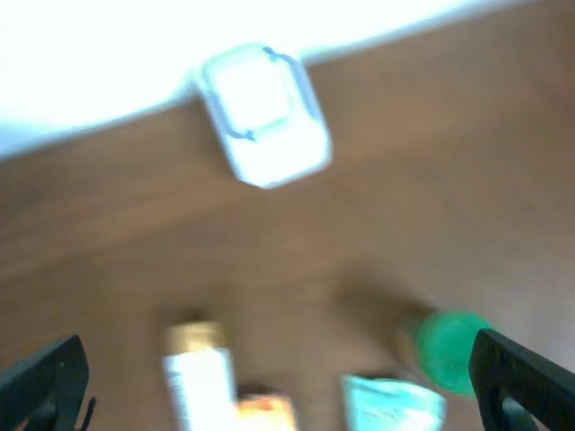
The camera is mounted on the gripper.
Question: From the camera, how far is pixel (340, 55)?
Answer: 18.2 inches.

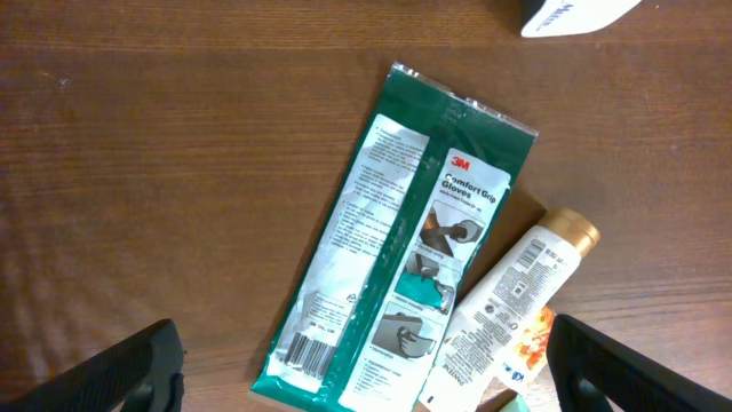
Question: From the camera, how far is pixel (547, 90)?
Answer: 13.9 inches.

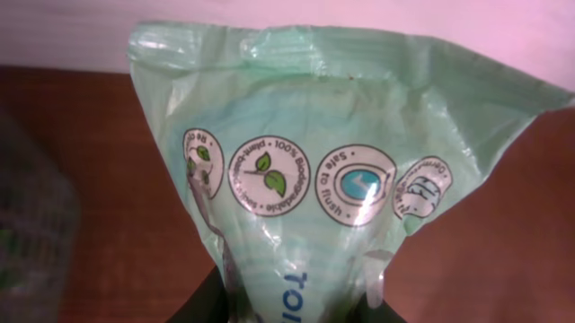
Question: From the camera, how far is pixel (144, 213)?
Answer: 17.8 inches.

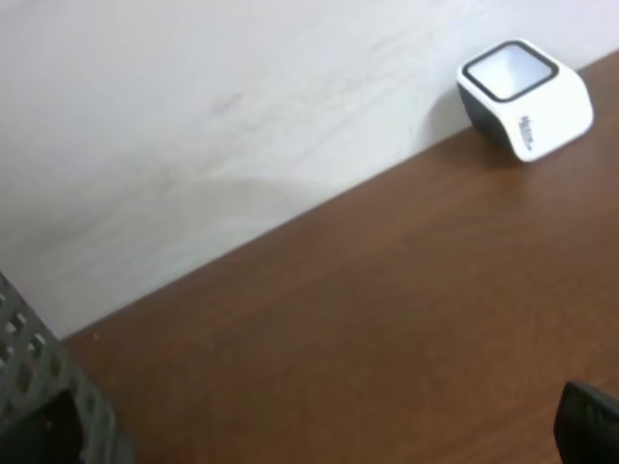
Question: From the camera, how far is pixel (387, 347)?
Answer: 15.6 inches.

